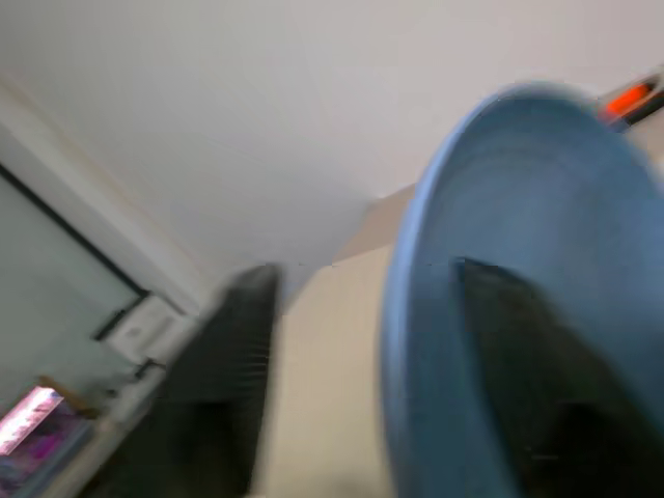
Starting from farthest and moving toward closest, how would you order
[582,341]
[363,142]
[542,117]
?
[363,142] > [542,117] > [582,341]

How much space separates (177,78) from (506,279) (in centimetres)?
92.5

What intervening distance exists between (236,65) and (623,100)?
2.079 feet

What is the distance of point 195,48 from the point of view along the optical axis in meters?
0.794

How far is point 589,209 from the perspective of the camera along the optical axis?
164 mm

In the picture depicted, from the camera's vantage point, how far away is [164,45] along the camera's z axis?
818mm

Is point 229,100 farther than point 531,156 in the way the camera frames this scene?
Yes

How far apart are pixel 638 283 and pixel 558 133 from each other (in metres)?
0.073

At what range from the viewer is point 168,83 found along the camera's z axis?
87.8 cm

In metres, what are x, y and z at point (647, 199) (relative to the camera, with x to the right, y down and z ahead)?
(0.129, -0.020, 0.163)

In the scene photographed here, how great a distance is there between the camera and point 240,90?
2.663ft

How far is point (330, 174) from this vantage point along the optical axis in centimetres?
85.3

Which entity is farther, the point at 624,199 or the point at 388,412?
the point at 624,199

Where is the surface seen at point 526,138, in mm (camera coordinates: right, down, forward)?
(69, -38, 140)

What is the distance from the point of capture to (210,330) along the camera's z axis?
0.072 m

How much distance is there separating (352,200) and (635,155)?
0.723m

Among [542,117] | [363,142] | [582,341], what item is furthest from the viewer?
[363,142]

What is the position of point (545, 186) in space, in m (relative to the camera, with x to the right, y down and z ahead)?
(0.082, -0.024, 0.153)

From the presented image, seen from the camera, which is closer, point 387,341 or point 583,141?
point 387,341

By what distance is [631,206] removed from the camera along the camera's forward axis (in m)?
0.165

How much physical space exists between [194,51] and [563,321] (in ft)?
2.896

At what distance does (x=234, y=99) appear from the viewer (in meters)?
0.828

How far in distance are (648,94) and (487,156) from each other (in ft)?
1.386
